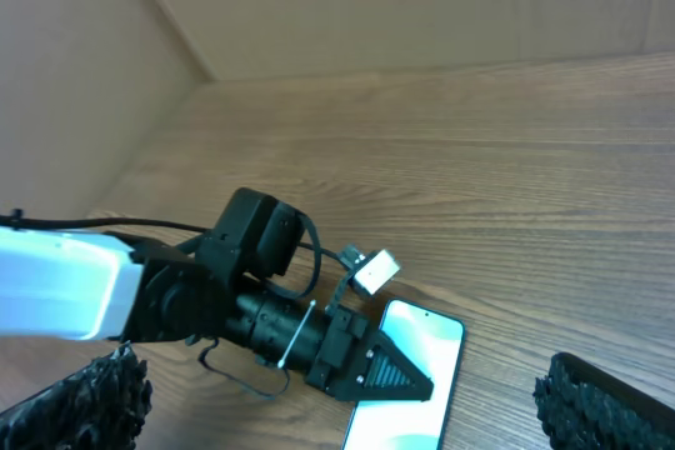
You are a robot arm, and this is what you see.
1. How far forward, along the gripper's axis, is the phone from the tips of the jaws?
A: 29.4 cm
B: 17.2 cm
B
2. Does the end effector need a leftward or rightward shift to align with the phone?
A: right
B: left
A
